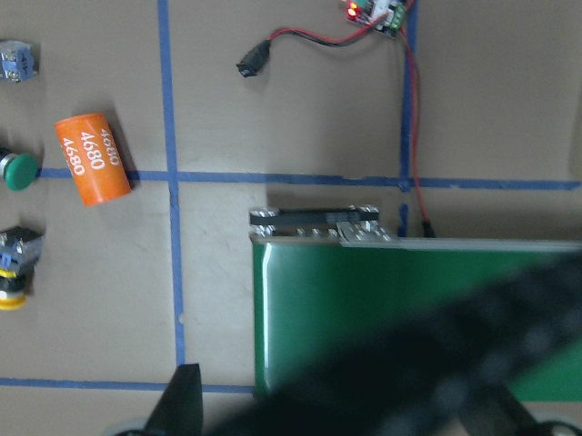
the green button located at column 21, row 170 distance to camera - 40.6 centimetres
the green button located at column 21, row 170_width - 3.5 centimetres
